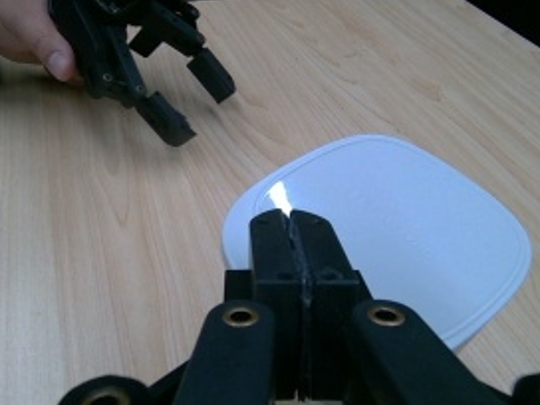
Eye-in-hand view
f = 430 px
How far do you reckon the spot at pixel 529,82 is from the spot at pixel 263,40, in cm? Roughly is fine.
27

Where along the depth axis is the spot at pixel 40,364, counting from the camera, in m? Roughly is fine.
0.20

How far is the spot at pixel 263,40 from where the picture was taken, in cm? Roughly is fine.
45

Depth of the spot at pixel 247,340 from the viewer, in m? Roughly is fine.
0.07

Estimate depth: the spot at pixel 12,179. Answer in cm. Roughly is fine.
29

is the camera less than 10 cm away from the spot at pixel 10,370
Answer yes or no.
No.

